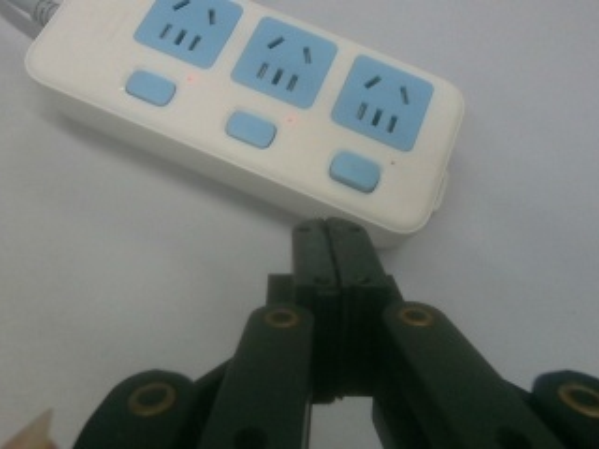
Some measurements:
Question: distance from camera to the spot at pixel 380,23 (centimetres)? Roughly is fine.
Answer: 21

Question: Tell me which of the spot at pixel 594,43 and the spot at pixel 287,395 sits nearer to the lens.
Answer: spot at pixel 287,395

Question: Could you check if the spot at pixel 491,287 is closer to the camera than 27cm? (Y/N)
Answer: Y

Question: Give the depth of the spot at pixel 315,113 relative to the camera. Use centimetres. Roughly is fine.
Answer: 16

